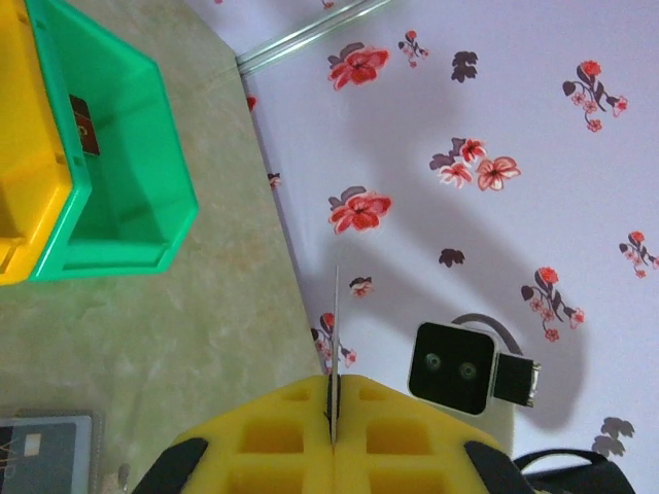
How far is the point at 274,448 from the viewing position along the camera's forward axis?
0.233 feet

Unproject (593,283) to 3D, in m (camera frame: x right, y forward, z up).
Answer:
(0.415, 0.630, -0.058)

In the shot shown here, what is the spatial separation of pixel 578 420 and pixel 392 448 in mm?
708

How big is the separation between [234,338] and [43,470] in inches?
9.74

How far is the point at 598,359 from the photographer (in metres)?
0.621

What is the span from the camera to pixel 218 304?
0.464 meters

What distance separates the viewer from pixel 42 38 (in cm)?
23.9

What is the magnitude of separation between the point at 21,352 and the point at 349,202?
57.5cm

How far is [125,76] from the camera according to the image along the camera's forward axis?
351 millimetres

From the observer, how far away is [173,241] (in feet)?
1.115

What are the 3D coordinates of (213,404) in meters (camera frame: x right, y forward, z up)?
(-0.114, 0.398, -0.156)

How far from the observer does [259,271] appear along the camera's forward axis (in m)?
0.591

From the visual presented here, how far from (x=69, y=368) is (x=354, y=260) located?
0.524m

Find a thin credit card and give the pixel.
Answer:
(336,328)

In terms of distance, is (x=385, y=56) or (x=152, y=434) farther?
(x=385, y=56)

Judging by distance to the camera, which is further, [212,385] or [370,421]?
[212,385]

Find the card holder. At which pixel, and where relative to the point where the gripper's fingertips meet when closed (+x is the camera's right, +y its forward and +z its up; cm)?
[45, 454], offset (-16.6, 13.8, -9.1)

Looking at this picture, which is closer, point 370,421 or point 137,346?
point 370,421

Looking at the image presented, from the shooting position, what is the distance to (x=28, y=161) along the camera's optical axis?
0.230m
